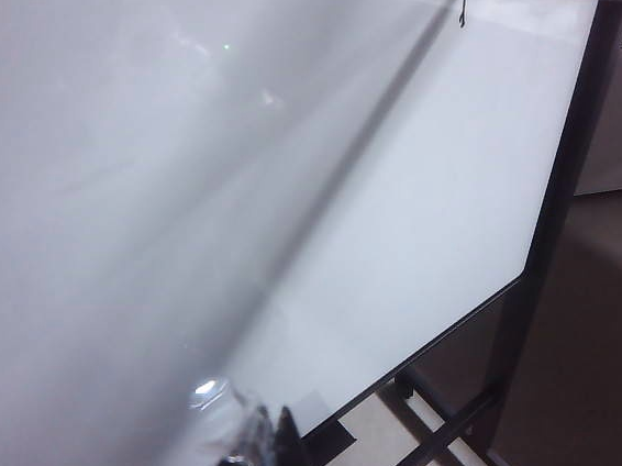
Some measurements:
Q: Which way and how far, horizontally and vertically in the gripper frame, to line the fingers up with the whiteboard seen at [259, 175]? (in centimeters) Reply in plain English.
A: The in-plane displacement from the gripper axis to the whiteboard seen at [259, 175] amounts to 2.8 cm to the left and 3.8 cm down.
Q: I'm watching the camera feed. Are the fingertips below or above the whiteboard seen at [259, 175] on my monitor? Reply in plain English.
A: The fingertips appear below the whiteboard seen at [259, 175] in the image.
